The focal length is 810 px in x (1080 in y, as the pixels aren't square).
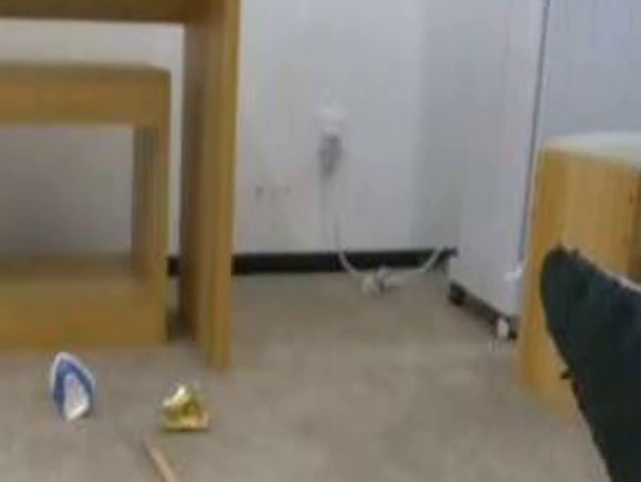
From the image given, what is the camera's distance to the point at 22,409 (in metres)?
1.45

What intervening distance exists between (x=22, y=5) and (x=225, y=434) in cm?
90.9

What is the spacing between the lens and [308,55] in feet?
7.82

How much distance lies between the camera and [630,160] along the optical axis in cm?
168.6

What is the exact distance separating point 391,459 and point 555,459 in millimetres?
309

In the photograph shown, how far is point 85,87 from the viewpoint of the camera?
167.5 centimetres

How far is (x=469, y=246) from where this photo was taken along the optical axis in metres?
2.25

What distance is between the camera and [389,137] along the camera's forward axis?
2520 mm

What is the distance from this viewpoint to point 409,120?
99.89 inches

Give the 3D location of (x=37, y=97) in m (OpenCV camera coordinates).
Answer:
(-0.607, -0.234, 1.635)

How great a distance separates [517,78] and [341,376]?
715mm

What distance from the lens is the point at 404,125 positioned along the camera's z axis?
253.4cm

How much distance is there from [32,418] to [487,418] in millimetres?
897

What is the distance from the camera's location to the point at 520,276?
80.82 inches

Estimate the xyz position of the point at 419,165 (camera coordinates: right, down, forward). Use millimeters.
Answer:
(283, -172, 2571)

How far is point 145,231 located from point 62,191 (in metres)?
0.38

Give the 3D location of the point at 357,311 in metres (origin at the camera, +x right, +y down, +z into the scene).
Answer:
(0.086, 0.141, 2.172)

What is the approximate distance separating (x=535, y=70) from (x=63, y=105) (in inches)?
42.99
